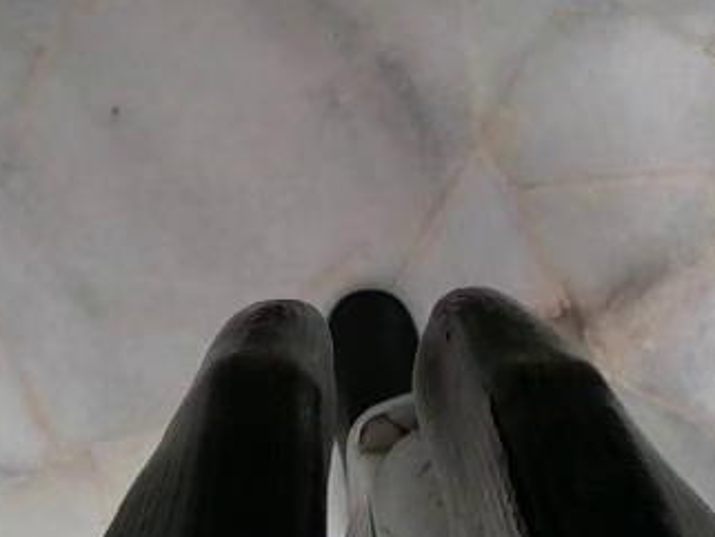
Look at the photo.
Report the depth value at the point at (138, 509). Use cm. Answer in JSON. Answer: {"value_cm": 7.1}
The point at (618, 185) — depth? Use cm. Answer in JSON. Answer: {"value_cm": 65.0}
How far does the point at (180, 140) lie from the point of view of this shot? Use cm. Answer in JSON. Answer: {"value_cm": 64.3}
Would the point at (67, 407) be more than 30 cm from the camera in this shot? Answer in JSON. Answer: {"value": true}
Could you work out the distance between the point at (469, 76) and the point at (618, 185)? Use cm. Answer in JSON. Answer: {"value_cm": 12.9}
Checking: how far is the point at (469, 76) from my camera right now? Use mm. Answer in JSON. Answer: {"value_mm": 649}
